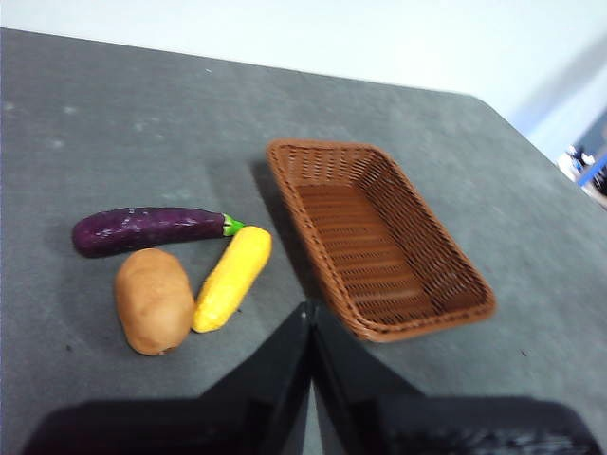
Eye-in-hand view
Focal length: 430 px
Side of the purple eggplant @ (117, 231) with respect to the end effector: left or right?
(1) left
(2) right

1

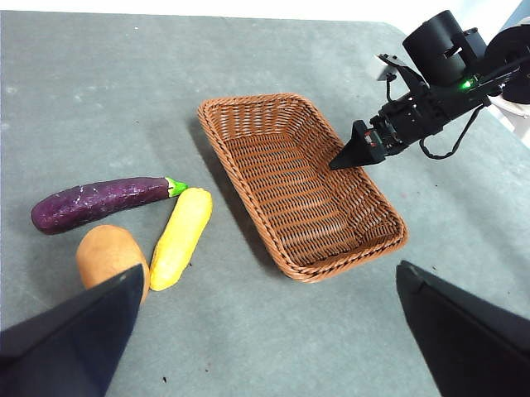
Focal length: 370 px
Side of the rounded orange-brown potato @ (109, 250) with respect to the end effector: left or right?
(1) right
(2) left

2

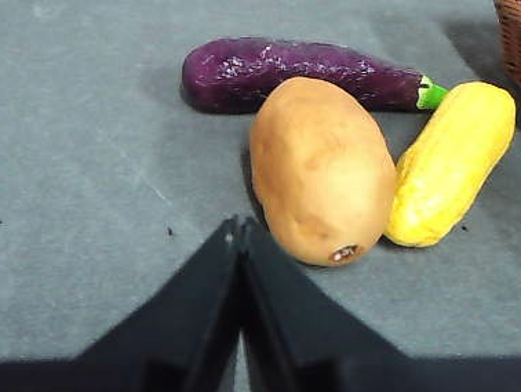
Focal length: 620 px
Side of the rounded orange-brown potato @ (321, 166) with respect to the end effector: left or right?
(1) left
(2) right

2

